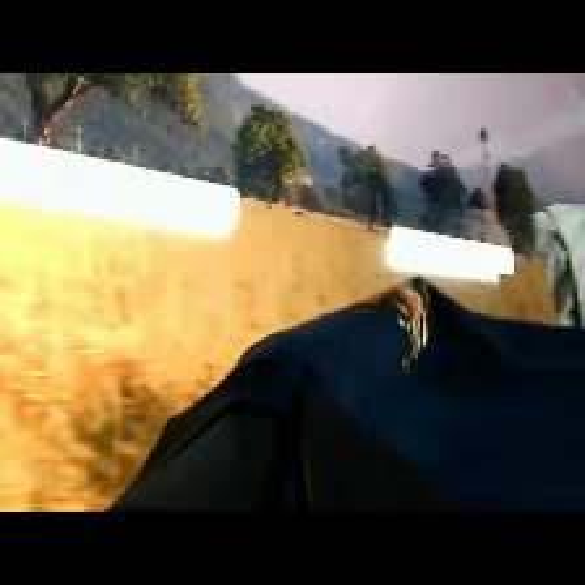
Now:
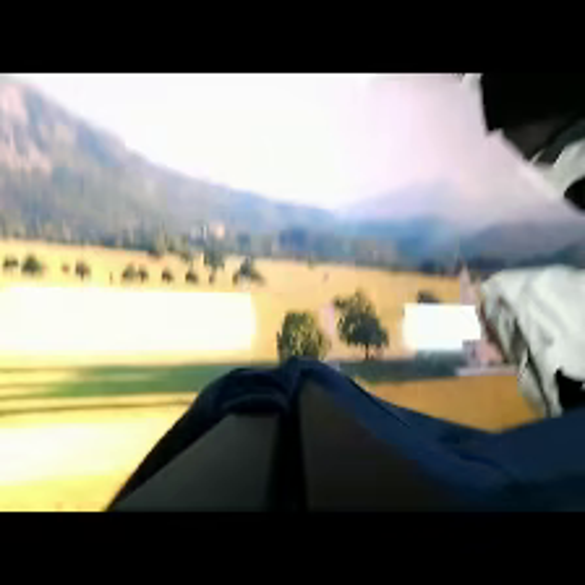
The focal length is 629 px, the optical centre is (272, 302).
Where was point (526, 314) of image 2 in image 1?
[579, 254]
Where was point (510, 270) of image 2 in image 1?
[569, 203]
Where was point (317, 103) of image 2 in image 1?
out of view
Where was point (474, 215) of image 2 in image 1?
[544, 134]
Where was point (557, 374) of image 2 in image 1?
out of view
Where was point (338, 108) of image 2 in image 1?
out of view
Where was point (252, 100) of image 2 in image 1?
out of view
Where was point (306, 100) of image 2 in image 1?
out of view
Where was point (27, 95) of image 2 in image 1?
out of view
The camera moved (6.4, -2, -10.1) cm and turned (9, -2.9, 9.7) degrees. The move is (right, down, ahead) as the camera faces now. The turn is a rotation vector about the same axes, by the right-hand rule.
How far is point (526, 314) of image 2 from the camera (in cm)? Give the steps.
Match in image 1: (579, 254)
Lens distortion: small
Corrected for the turn = (579, 254) rotated by (-9, 2.9, -9.7) degrees = (613, 298)
Parallax in x = 613 - 526 = 87 px
Pixels from centre = 613 - 272 = 341 px
Depth = (focal length * move right - pixels from centre * move ahead) / parallax = (629 * 6.4 - 341 * (-10.1)) / 87 = (4025.6 - (-3444.1)) / 87 = 7469.7 / 87 = 85.9 cm
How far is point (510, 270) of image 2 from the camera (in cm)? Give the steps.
Match in image 1: (569, 203)
Lens distortion: small
Corrected for the turn = (569, 203) rotated by (-9, 2.9, -9.7) degrees = (590, 250)
Parallax in x = 590 - 510 = 80 px
Pixels from centre = 590 - 272 = 318 px
Depth = (focal length * move right - pixels from centre * move ahead) / parallax = (629 * 6.4 - 318 * (-10.1)) / 80 = (4025.6 - (-3211.8)) / 80 = 7237.4 / 80 = 90.5 cm
